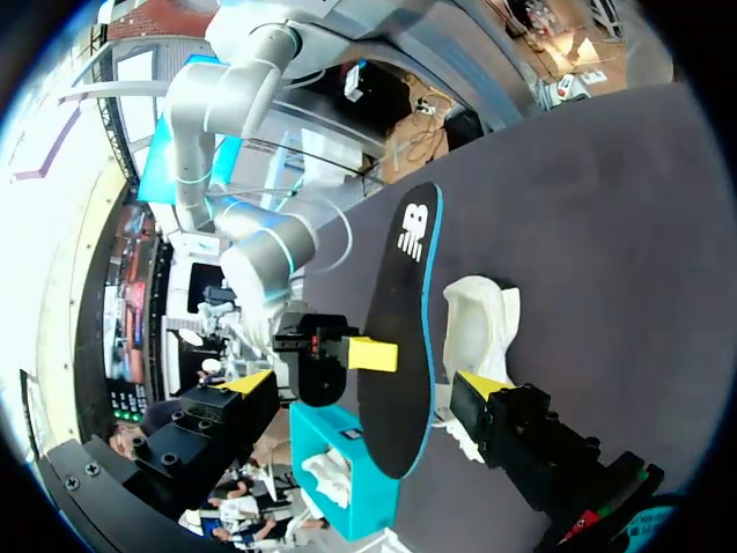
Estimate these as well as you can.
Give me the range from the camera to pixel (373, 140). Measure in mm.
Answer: 1833 mm
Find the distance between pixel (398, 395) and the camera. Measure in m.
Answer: 0.172 m
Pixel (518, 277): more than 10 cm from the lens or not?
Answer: yes
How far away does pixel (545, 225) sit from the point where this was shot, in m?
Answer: 0.299 m
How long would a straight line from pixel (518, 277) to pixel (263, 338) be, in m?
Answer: 0.398 m
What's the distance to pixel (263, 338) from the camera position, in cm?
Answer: 32.5 cm
